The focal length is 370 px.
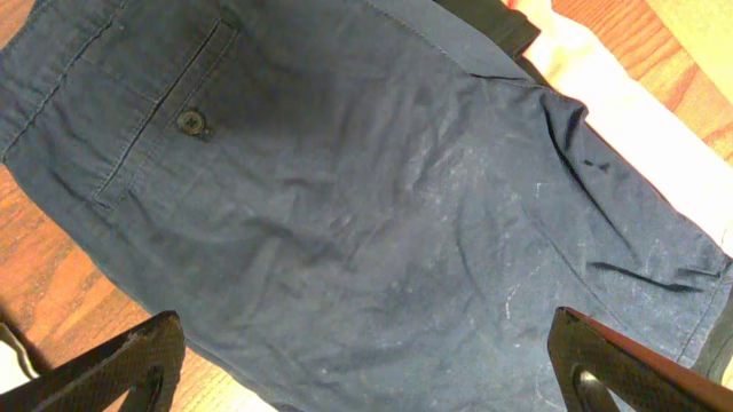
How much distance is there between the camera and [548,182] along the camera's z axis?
0.27 meters

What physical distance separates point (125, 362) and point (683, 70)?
430mm

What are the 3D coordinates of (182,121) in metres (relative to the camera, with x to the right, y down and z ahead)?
(-0.117, -0.053, 0.239)

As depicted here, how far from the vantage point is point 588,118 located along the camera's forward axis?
0.955 feet

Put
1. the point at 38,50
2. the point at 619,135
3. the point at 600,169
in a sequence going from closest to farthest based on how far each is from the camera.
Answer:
the point at 38,50, the point at 600,169, the point at 619,135

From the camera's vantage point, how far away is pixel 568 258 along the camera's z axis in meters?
0.27

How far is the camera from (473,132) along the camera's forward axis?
26.0cm

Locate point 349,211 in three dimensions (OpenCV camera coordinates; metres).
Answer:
(-0.009, 0.004, 0.251)

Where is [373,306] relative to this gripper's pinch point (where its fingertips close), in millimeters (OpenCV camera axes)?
(7, 34, 157)

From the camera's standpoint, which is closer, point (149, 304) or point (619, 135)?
point (149, 304)

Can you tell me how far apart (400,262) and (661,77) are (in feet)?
0.91

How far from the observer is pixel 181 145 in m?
0.24

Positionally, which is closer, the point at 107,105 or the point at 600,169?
the point at 107,105

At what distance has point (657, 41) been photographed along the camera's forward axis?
314 millimetres

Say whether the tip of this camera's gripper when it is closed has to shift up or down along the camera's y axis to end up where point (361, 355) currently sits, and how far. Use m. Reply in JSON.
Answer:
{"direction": "down", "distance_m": 0.067}

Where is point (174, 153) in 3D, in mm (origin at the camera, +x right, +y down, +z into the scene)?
(-121, -33, 238)

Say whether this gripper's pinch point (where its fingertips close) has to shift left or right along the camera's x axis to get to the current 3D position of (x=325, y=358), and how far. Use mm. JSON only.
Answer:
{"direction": "left", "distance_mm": 25}

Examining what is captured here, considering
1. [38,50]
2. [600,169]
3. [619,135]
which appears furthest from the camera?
[619,135]

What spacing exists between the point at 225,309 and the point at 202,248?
4.2 cm

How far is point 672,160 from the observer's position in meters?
0.30

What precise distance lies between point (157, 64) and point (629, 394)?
0.28 meters

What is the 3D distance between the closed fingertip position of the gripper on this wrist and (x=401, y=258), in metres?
0.16

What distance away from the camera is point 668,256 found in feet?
0.93

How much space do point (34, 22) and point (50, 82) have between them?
39mm

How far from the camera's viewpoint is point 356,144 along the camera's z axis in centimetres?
25.1

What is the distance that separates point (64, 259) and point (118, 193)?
2.23 inches

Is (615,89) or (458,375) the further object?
(615,89)
